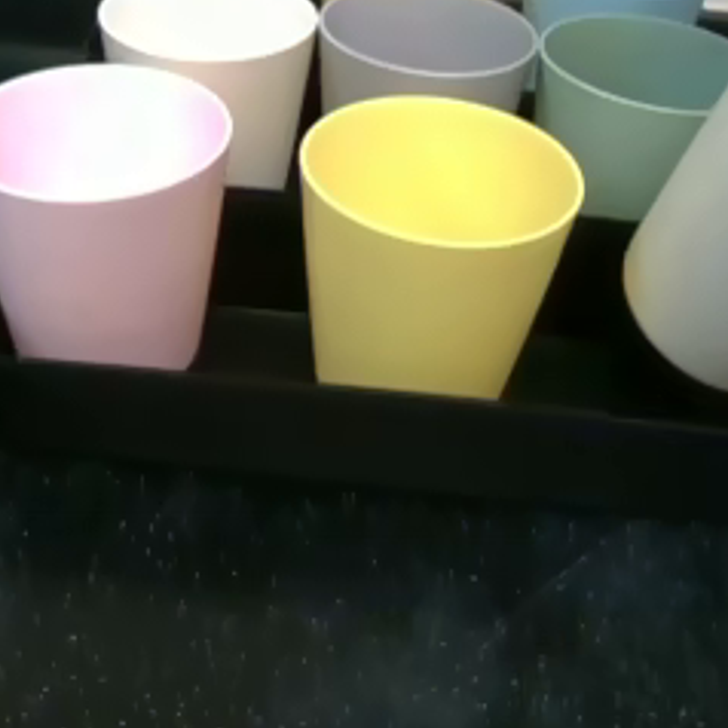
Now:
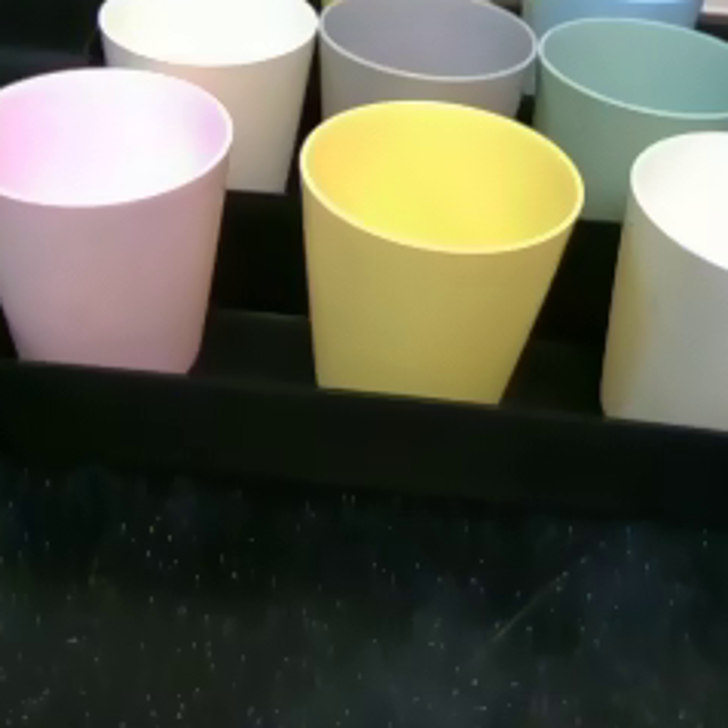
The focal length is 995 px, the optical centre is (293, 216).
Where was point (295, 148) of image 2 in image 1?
[294, 144]
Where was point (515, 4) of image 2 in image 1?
[516, 0]
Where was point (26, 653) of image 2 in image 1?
[25, 650]
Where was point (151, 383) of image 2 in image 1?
[151, 380]
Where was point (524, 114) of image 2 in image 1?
[525, 110]
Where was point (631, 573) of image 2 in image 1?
[632, 570]
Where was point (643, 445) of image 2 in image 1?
[645, 442]
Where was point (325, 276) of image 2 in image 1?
[325, 272]
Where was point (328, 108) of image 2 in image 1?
[328, 104]
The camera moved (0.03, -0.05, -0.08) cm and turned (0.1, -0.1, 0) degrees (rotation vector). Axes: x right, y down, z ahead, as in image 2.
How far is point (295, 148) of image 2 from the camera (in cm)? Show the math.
Same point in image 1: (294, 144)
Lens distortion: small
With the camera's turn undone = (294, 144) rotated by (-0.1, 0.1, 0) degrees = (296, 146)
Shift in y = 146 − 148 = -2 px, too small to triangulate
Estimated depth ≈ 37.0 cm
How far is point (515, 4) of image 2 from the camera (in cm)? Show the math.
Same point in image 1: (516, 0)
Lens distortion: small
With the camera's turn undone = (516, 0) rotated by (-0.1, 0.1, 0) degrees = (518, 2)
Shift in x = 518 − 515 = 3 px, too small to triangulate
Estimated depth ≈ 46.4 cm
